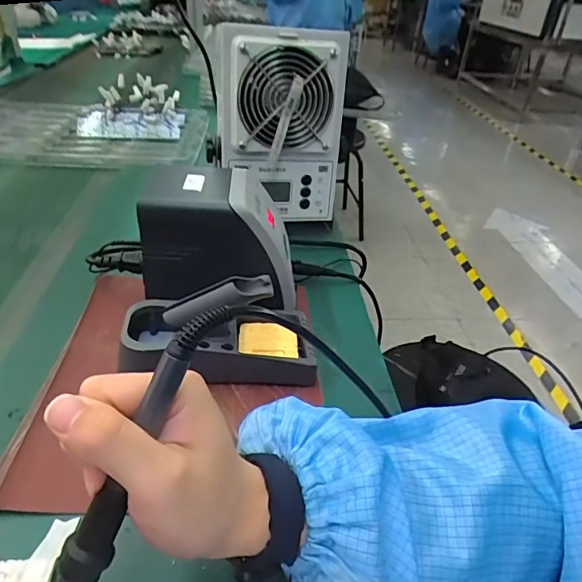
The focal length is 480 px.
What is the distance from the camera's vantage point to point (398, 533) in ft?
0.827

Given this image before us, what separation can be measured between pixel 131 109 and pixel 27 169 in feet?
1.114

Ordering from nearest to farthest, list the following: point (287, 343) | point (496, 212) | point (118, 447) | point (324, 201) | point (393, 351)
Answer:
point (118, 447), point (287, 343), point (324, 201), point (393, 351), point (496, 212)

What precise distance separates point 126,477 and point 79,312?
0.329m

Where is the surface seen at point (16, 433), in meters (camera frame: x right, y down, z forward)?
(-0.205, 0.107, 0.355)

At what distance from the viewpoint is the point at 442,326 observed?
5.771ft

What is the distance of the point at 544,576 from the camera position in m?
0.280

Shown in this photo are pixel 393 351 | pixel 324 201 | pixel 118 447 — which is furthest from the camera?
pixel 393 351

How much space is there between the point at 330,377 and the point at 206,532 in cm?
25.0

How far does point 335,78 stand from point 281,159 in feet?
0.392

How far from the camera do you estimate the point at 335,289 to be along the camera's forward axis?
1.829 feet

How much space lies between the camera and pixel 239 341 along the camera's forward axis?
0.438 meters

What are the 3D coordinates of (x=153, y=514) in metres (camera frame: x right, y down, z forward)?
(-0.057, 0.093, 0.198)

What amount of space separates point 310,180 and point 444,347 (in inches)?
19.13

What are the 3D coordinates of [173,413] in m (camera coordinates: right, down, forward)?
(-0.054, 0.057, 0.220)

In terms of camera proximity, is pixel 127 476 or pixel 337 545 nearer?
pixel 127 476

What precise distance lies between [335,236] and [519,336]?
1.340m

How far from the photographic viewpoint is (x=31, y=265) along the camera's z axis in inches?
21.82

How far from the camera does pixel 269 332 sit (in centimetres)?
45.1

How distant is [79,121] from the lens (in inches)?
40.09

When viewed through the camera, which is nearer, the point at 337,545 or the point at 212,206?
the point at 337,545

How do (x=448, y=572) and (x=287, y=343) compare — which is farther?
(x=287, y=343)

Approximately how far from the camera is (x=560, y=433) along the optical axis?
0.292 meters
